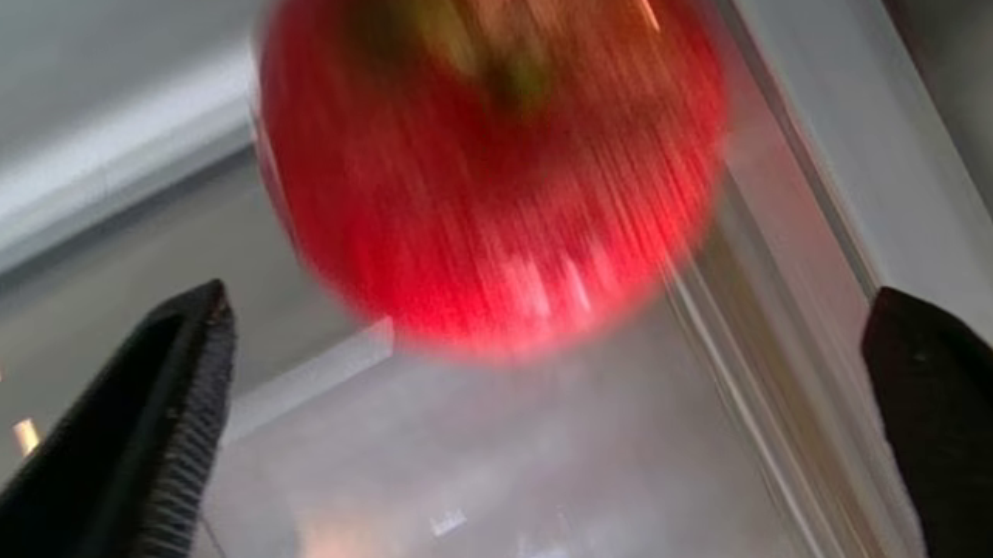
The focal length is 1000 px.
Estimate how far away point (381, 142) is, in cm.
14.1
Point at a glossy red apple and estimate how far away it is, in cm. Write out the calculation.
Position in the image: (491, 68)
Opposite edges: (261, 95), (719, 146)
Apparent size = √((719 - 261)² + (146 - 95)²) = 461 px
True size ≈ 6.9 cm
Distance from the camera = focal length × true size / apparent size = 1000 × 6.9 / 461 = 15.0 cm
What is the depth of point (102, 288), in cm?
26.4
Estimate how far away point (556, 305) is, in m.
0.146
